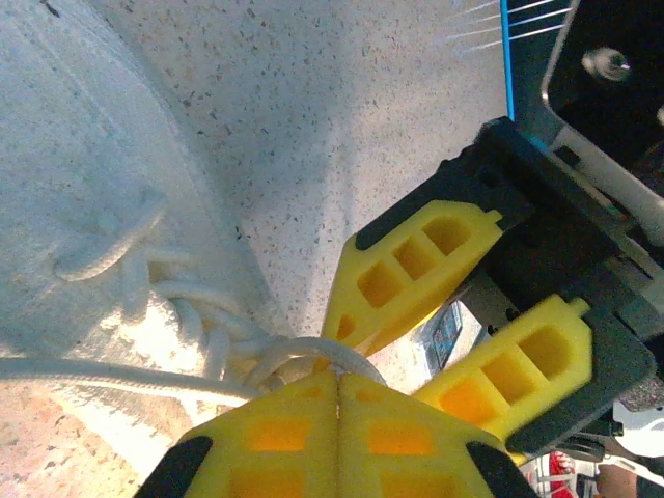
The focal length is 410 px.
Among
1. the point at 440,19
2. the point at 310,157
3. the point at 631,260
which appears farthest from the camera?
the point at 440,19

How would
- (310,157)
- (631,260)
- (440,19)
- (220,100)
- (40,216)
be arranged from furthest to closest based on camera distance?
1. (440,19)
2. (310,157)
3. (220,100)
4. (631,260)
5. (40,216)

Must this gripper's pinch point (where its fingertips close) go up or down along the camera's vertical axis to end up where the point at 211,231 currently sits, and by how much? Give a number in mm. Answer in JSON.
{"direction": "up", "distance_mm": 39}

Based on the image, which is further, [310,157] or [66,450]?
[310,157]

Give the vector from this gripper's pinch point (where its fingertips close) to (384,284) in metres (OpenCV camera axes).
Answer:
(0.014, -0.024, 0.023)

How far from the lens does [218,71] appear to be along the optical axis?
16.6 centimetres

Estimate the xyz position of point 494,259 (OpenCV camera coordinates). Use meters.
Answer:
(0.057, 0.004, 0.142)

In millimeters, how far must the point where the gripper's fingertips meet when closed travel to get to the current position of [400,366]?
235

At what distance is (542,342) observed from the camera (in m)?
0.104

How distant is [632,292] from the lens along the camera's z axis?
10.3cm

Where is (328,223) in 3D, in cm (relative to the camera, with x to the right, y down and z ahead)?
(-0.2, -1.4, 23.3)

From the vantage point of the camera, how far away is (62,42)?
0.095 metres

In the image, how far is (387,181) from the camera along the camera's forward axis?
0.949ft

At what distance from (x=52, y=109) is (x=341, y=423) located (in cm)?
9.7

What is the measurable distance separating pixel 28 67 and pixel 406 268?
106 millimetres

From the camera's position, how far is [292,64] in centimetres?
20.3

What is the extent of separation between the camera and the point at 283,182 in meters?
0.201

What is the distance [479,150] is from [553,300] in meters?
0.052

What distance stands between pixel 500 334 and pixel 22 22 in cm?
13.4

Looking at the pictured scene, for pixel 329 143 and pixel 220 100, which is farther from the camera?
pixel 329 143

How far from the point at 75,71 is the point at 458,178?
10.6 centimetres

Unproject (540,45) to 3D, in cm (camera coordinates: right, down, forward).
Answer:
(31.0, -30.3, 59.5)

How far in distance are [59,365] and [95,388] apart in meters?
0.012

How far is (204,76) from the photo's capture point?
0.161 meters

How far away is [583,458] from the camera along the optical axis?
1.350 ft

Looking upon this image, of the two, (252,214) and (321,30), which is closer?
(252,214)

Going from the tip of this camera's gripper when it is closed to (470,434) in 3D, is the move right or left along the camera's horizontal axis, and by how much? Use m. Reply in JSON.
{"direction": "right", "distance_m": 0.021}
